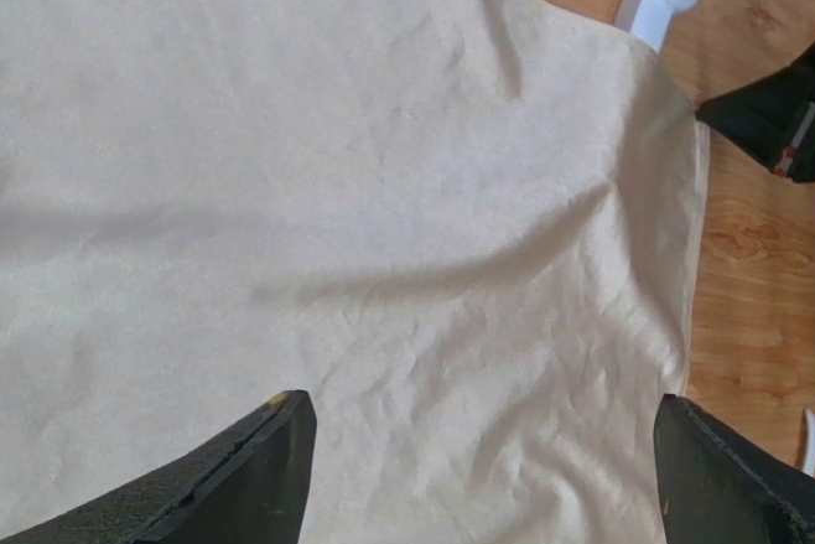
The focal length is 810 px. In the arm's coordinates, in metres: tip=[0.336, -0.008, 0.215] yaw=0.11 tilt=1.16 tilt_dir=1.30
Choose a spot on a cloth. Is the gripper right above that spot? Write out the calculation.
Cloth: pixel (159, 151)
Spot straight below the gripper: (130, 418)
Offset right in the image: about 0.003 m
Offset up in the image: about 0.105 m
Image right, in the arm's axes = (cos(yaw), sin(yaw)) = (cos(0.11), sin(0.11)) = (0.994, 0.110)
Image up, in the arm's axes = (-sin(yaw), cos(yaw)) = (-0.110, 0.994)
Move = offset right * image right + offset up * image up = 0.003 * (0.994, 0.110) + 0.105 * (-0.110, 0.994) = (-0.009, 0.105) m
New position = tip + move = (0.336, -0.008) + (-0.009, 0.105) = (0.327, 0.097) m
Distance to move = sqrt((-0.009)^2 + 0.105^2) = 0.105 m
Lined up (within 0.02 m)? 0.105 >= 0.02, so no
